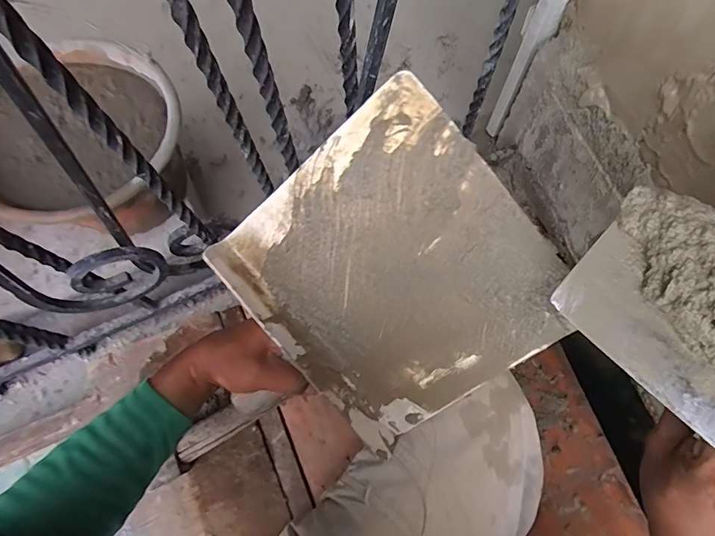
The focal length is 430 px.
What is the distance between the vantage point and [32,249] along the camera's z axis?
41.7cm

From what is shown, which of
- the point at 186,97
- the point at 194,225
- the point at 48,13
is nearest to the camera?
the point at 194,225

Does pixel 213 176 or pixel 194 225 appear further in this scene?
pixel 213 176

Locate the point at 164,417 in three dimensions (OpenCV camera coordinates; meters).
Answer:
(-0.169, 0.133, 0.403)

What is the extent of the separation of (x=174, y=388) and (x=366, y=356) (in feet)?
0.569

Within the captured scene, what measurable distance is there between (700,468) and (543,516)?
0.586 m

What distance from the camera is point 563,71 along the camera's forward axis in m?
0.504

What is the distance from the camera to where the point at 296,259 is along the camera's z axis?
39.7 cm

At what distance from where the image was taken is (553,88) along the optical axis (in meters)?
0.528

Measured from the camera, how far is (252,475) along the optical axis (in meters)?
0.555

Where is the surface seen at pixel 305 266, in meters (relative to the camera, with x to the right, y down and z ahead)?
(-0.045, -0.002, 0.394)

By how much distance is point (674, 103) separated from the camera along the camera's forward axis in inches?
15.73

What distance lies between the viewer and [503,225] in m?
0.332

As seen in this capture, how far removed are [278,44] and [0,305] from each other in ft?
2.001

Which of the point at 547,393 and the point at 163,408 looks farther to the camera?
the point at 547,393

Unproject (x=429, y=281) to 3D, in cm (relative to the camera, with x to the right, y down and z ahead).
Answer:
(6.2, 1.2, 36.6)

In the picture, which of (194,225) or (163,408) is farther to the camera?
(194,225)

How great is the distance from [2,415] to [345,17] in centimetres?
65.6

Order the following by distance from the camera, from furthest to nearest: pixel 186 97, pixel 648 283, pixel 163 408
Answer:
pixel 186 97, pixel 163 408, pixel 648 283

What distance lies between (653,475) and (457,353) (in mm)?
172

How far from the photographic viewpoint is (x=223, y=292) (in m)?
0.659

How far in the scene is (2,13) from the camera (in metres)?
0.224

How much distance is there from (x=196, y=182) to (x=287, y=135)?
1.669 feet
